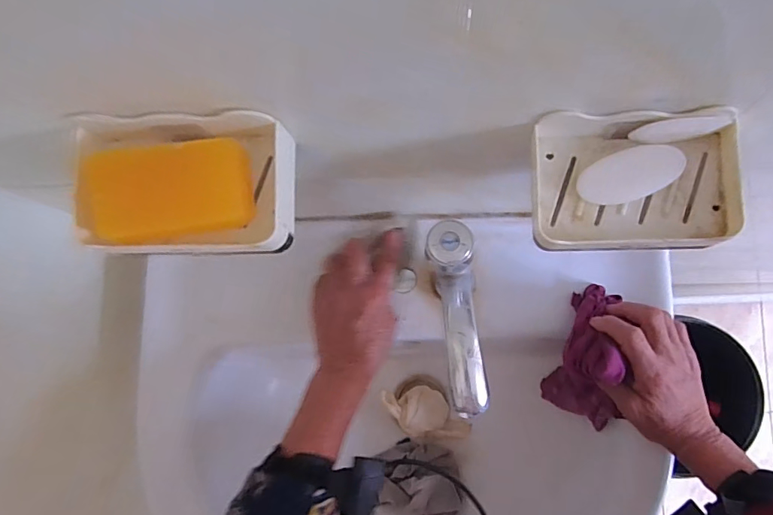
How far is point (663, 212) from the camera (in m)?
0.291
